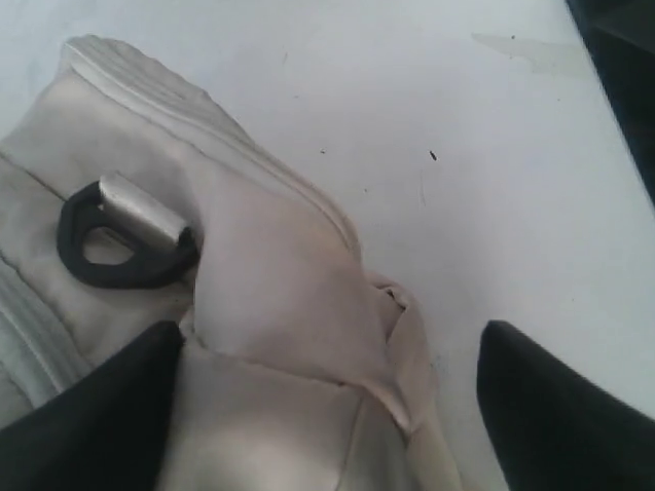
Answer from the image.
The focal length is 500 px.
Input: How far is the surface at (184, 361) from where the picture was taken?
Output: approximately 11.2 cm
Input: How far back from the lens is the surface at (499, 180)?
Output: approximately 26.0 cm
Input: What's the difference between how far the surface at (638, 28) is and how far the surface at (129, 435) is from the camera?
Output: approximately 15.8 cm
Input: Judging by depth only, is the surface at (269, 23) nearer to the viewer than the surface at (618, 203)? Yes or no?
Output: no
